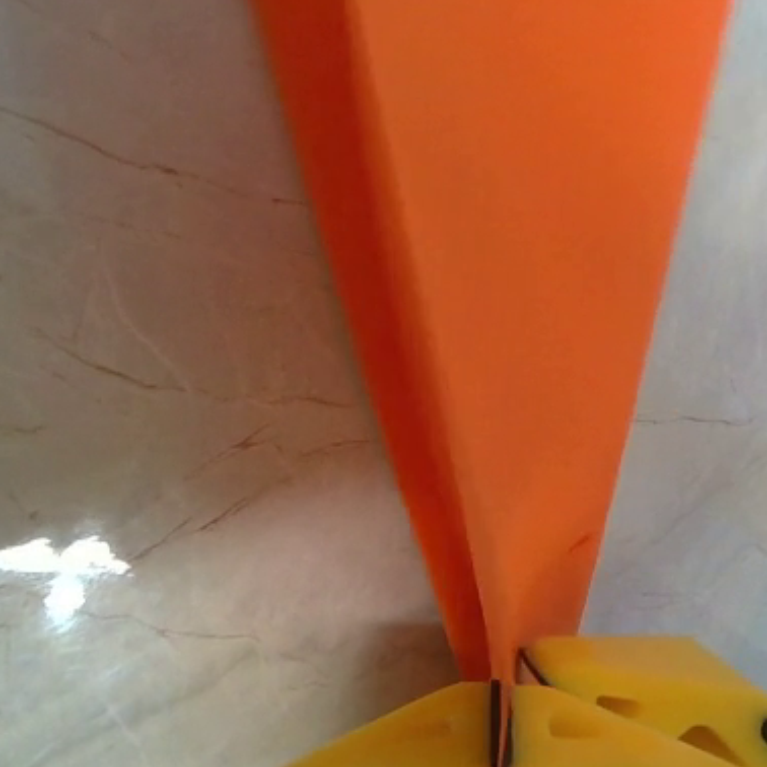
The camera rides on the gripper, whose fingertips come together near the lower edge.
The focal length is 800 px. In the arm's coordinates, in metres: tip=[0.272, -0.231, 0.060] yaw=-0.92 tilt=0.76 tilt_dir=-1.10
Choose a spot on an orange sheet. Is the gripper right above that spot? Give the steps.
Orange sheet: pixel (496, 96)
Where the gripper would land: (305, 553)
Offset right in the picture ≈ 0.037 m
Offset up in the picture ≈ 0.060 m
Picture right, in the arm's axes = (cos(yaw), sin(yaw)) = (cos(-0.92), sin(-0.92)) = (0.606, -0.796)
Picture up, in the arm's axes = (-sin(yaw), cos(yaw)) = (0.796, 0.606)
Move = offset right * picture right + offset up * picture up = 0.037 * (0.606, -0.796) + 0.060 * (0.796, 0.606) = (0.070, 0.007) m
Goal = tip + move = (0.272, -0.231) + (0.070, 0.007) = (0.342, -0.224) m
Distance to move = sqrt(0.070^2 + 0.007^2) = 0.070 m
Lined up (within 0.02 m)? 0.070 >= 0.02, so no
